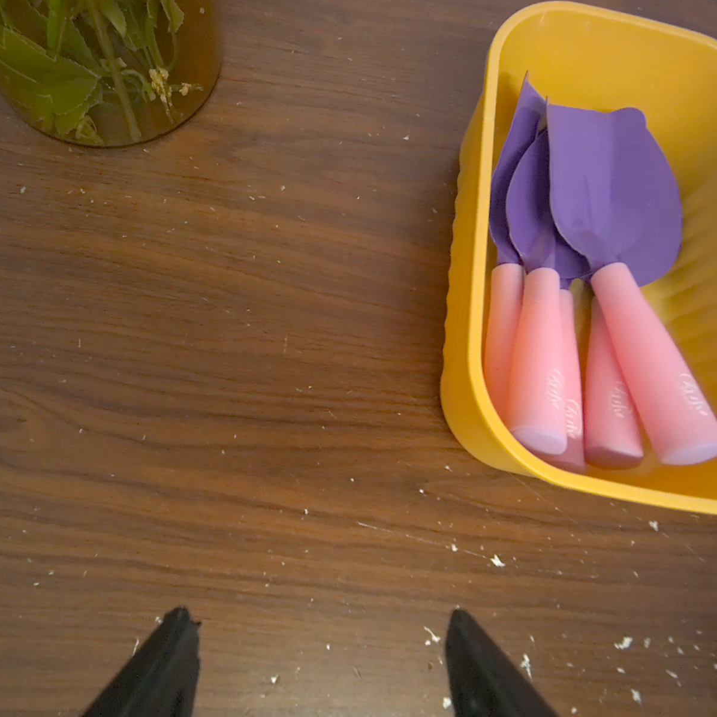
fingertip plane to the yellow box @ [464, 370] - 10.0 centimetres
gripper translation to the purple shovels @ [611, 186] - 17.6 centimetres to the right, 7.4 centimetres up and 19.6 centimetres forward
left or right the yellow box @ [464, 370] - right
